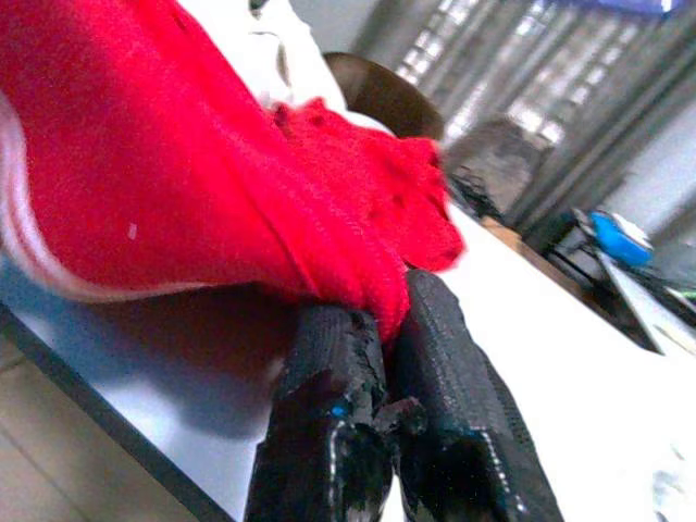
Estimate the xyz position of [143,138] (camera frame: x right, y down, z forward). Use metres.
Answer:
(-0.041, -0.024, 0.086)

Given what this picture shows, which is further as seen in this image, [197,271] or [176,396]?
[176,396]

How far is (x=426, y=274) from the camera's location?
3.27 inches

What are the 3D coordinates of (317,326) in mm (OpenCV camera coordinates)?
(-5, 11, 68)

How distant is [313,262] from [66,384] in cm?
18.0

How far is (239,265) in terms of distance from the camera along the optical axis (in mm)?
73

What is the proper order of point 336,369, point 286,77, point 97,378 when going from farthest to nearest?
point 286,77 → point 97,378 → point 336,369

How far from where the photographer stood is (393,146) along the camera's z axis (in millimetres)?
498

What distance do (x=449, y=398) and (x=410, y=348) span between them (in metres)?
0.01

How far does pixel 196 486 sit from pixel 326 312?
0.16 m

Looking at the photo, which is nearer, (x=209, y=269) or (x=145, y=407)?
(x=209, y=269)

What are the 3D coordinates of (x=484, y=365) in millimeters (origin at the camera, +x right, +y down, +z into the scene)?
(21, 16, 66)

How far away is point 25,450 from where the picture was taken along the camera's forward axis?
2.545 feet

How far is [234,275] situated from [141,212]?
0.03 meters

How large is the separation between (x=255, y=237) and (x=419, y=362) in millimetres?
33

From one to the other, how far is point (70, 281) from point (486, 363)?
97 millimetres

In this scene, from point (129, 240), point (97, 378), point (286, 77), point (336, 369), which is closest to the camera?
point (336, 369)

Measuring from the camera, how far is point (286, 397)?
0.06 meters

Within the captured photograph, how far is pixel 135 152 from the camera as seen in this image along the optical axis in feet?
0.29

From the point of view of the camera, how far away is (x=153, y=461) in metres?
0.19

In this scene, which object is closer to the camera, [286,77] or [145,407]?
[145,407]

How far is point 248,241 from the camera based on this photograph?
72mm

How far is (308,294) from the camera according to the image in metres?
0.07
